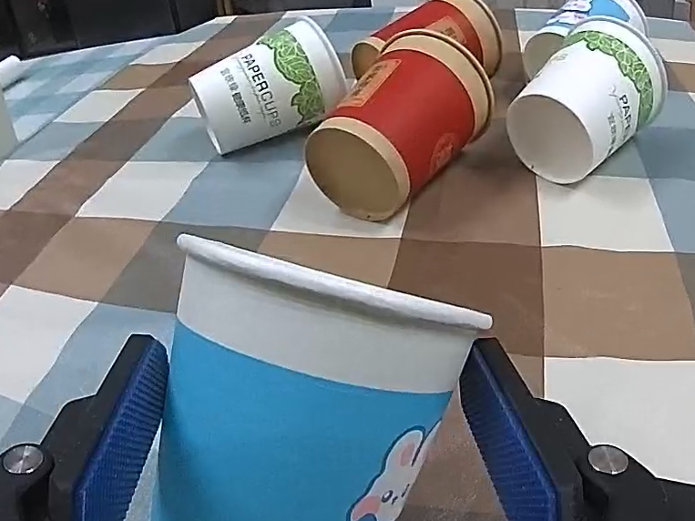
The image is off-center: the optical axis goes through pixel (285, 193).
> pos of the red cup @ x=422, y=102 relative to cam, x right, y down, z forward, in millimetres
54, -53, 265
